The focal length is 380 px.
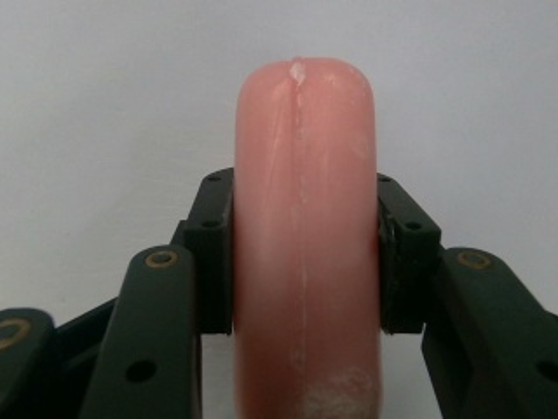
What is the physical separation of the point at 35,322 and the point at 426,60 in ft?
0.454

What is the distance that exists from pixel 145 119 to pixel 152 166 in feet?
0.055

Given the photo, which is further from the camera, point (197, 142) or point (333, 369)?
point (197, 142)

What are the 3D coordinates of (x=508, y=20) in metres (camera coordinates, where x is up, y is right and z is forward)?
(0.069, 0.083, 0.138)

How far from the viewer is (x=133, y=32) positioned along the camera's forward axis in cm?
13.2

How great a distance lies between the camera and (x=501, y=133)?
13.4 centimetres

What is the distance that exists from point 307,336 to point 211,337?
0.057 m

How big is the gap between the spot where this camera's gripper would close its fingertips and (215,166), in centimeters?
3.3

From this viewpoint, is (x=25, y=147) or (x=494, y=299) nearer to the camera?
(x=494, y=299)

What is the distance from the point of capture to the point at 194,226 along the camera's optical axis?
7.8 centimetres

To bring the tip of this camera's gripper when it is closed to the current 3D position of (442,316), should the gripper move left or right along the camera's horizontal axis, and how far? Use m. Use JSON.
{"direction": "right", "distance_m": 0.029}

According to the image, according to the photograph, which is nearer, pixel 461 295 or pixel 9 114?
pixel 461 295

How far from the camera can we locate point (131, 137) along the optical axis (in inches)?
5.04

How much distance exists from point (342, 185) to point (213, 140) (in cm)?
6.6

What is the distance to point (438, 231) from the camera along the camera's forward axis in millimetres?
75

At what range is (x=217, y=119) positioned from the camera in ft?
0.426

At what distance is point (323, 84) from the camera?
7.8cm

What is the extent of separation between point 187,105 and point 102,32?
4.1 cm

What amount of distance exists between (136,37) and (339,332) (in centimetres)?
12.0

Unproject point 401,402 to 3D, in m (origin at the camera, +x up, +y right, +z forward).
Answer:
(-0.063, 0.040, 0.123)

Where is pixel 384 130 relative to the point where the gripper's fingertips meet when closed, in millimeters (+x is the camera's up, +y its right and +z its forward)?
(23, 34, 24)

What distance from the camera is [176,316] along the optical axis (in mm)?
60

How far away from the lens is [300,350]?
73 millimetres

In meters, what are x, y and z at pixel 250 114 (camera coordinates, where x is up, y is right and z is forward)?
(0.020, -0.006, 0.080)

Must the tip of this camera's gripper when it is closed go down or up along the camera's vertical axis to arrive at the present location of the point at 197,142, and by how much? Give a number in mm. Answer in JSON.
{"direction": "up", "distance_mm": 18}
